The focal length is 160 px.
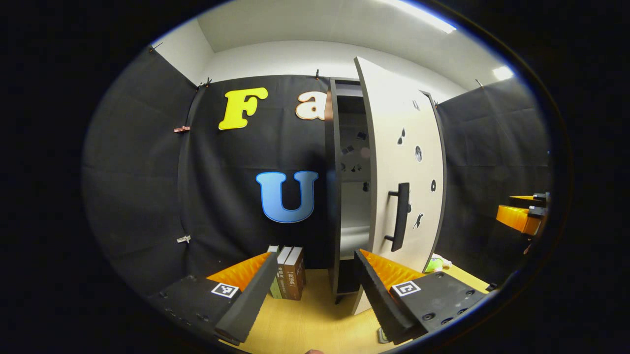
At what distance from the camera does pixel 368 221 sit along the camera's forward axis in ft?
2.285

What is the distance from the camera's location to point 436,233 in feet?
1.246

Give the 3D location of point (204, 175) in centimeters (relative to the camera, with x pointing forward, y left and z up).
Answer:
(66.4, 56.0, 2.5)

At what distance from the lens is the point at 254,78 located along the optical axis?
72.9 centimetres

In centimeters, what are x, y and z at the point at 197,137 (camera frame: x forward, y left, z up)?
(64.1, 62.9, 25.9)

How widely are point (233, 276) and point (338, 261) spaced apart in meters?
0.387

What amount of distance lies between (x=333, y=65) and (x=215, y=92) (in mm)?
793

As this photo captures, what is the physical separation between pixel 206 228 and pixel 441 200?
105.4 cm

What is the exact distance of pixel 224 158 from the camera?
70.6 centimetres

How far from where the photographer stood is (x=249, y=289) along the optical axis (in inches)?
2.90

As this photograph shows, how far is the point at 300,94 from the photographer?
2.556 ft

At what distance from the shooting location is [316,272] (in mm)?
732

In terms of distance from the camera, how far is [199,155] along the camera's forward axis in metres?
0.649

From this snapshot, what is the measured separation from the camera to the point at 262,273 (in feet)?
0.336

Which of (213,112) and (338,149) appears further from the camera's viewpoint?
(213,112)

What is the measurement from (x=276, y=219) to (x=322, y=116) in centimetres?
67.1

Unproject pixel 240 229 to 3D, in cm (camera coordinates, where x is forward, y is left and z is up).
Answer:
(73.2, 39.3, -29.7)

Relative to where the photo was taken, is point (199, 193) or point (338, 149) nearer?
point (338, 149)

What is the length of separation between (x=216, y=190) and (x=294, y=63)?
1013mm

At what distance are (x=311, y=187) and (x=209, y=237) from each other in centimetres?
65.5

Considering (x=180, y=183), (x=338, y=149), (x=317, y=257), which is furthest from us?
(x=317, y=257)

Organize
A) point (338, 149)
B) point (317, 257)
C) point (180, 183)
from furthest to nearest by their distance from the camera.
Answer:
point (317, 257)
point (180, 183)
point (338, 149)
